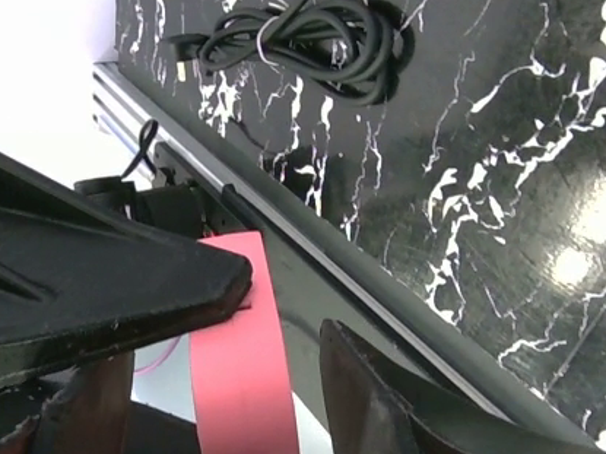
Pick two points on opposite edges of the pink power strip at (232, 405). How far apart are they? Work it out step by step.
True span ≈ 1.6 cm
Edge pixels: (196, 410), (291, 397)
Span in the image = √((291 - 196)² + (410 - 397)²) = 96 px
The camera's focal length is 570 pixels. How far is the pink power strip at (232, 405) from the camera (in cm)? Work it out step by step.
Distance = focal length · true span / span in the image = 570 · 1.6 / 96 = 9.5 cm
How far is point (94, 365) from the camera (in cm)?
10.9
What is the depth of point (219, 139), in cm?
52.3
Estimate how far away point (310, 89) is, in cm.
40.2
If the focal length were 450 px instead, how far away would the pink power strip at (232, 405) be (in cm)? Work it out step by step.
Distance = focal length · true span / span in the image = 450 · 1.6 / 96 = 7.5 cm
